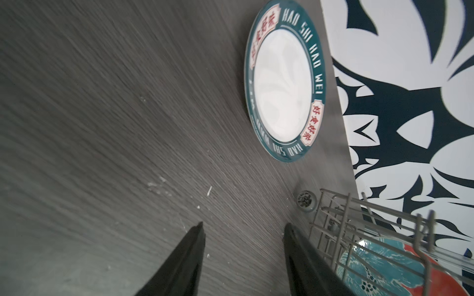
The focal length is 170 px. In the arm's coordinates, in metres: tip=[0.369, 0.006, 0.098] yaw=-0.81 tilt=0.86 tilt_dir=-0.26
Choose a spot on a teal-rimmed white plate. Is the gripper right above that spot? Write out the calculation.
Teal-rimmed white plate: at (282, 82)
Where the gripper would land: (179, 197)
Gap right in the image: about 0.147 m
Gap up in the image: about 0.122 m
Image right, in the arm's axes = (cos(yaw), sin(yaw)) = (cos(-0.81), sin(-0.81)) = (0.689, -0.724)
Image up, in the arm's axes = (-sin(yaw), cos(yaw)) = (0.724, 0.689)
Move = gap right * image right + gap up * image up = 0.147 * (0.689, -0.724) + 0.122 * (0.724, 0.689) = (0.190, -0.022) m
New position = tip + move = (0.369, 0.006) + (0.190, -0.022) = (0.559, -0.016) m
Length of the move = sqrt(0.190^2 + (-0.022)^2) = 0.191 m
Lined up (within 0.02 m)? 0.191 >= 0.02, so no
